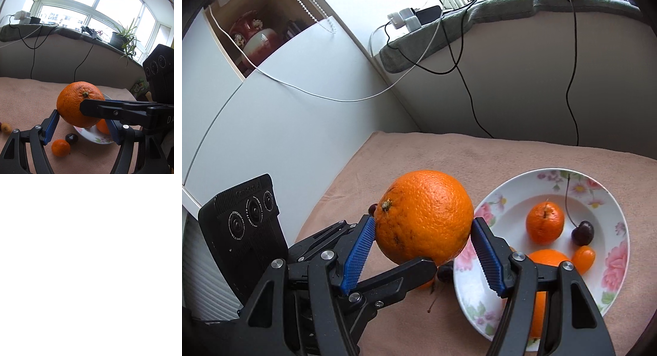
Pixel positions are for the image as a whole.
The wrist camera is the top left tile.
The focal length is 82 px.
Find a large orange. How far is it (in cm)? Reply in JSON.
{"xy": [75, 105], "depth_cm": 9.4}
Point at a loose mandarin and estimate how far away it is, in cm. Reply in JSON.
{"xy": [60, 147], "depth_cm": 11.6}
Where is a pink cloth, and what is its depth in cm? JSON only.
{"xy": [23, 96], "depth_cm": 19.3}
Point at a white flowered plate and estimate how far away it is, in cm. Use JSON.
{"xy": [97, 140], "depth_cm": 15.4}
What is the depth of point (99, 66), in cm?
47.6
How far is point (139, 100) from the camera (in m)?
0.73
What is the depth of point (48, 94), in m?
0.24
